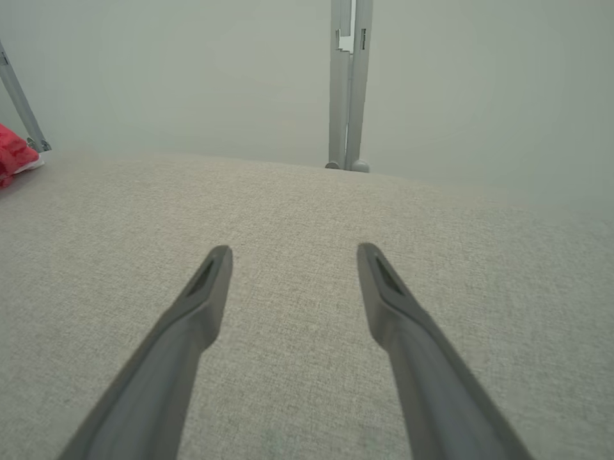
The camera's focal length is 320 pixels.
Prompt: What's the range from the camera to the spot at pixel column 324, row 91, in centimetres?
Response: 66 cm

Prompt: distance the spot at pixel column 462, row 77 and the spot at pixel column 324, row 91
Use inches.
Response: 10 in

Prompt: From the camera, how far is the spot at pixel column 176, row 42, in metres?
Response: 0.68 m

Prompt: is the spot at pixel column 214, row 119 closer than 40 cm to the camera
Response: no

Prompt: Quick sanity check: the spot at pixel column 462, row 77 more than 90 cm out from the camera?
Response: no

